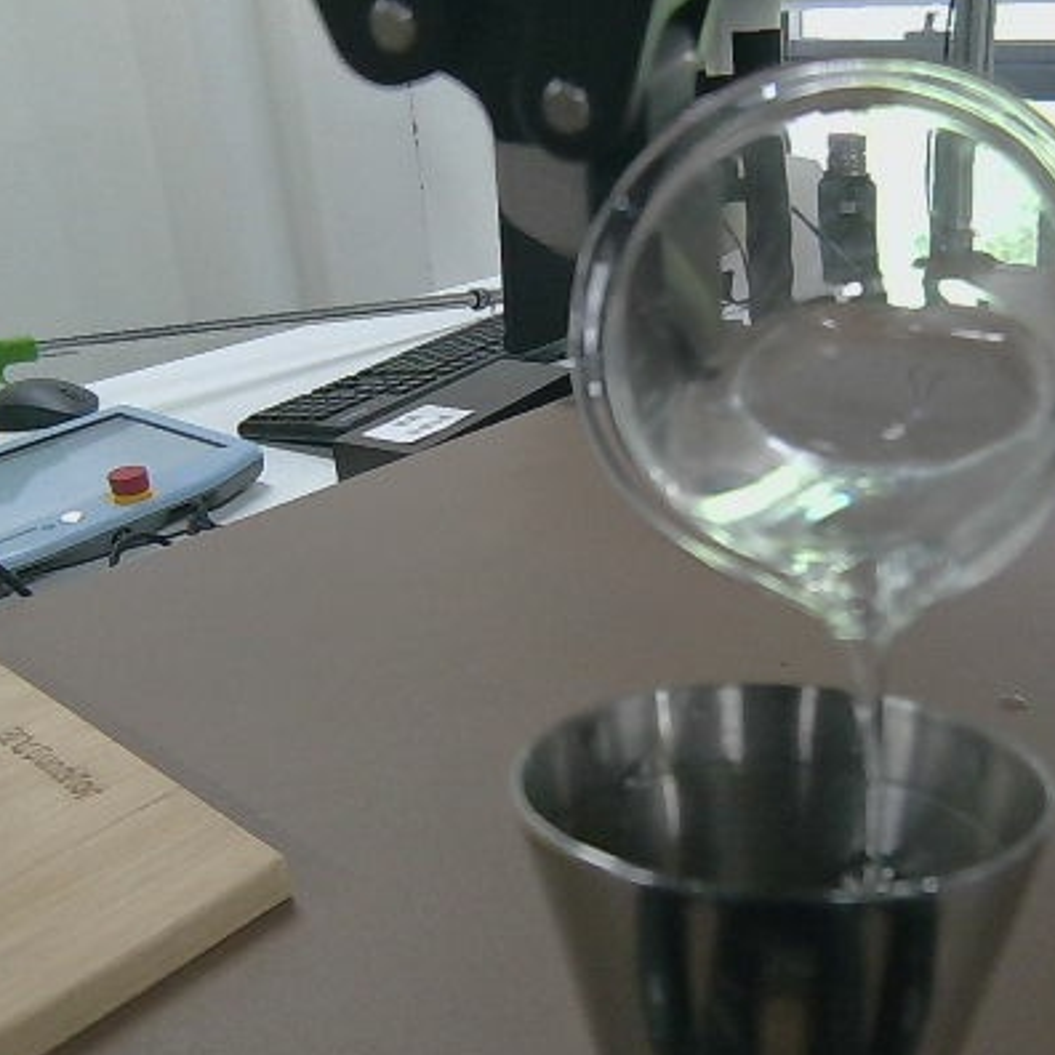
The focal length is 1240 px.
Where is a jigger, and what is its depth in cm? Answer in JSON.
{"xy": [779, 997], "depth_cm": 9.2}
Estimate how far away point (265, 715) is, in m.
0.520
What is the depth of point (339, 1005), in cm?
37.0
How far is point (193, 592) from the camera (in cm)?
62.8
